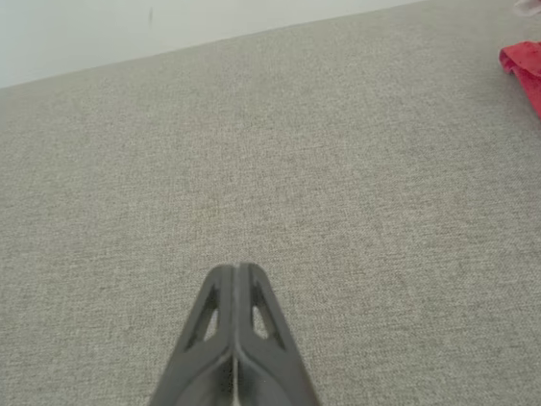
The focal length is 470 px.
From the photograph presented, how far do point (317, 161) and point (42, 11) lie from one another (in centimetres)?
51.9

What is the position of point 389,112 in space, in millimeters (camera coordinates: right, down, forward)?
(66, -49, 273)

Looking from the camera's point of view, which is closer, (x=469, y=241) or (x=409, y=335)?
(x=409, y=335)

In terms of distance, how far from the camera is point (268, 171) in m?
0.247

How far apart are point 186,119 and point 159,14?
0.368m

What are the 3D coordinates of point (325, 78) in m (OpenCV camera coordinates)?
(0.035, -0.079, 0.320)

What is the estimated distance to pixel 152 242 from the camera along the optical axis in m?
0.220

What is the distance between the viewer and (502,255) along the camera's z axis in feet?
0.611

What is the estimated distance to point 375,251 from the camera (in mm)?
196

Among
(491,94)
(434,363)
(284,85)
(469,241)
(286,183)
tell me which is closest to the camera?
(434,363)

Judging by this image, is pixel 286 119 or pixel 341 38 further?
pixel 341 38

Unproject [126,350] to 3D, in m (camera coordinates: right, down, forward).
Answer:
(-0.057, 0.058, 0.179)

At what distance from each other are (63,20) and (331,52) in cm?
41.3

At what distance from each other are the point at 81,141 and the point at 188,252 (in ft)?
0.460

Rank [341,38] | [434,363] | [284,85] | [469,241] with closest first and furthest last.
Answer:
[434,363] → [469,241] → [284,85] → [341,38]

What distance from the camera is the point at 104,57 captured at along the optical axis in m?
0.637

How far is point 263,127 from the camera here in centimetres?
28.1

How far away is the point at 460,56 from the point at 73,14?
1.597 feet

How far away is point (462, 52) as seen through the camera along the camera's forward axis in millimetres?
327

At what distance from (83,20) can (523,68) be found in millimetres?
531

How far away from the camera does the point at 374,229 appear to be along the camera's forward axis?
0.673 ft

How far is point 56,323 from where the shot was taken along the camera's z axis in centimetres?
19.3

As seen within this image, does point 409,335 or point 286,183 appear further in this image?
point 286,183
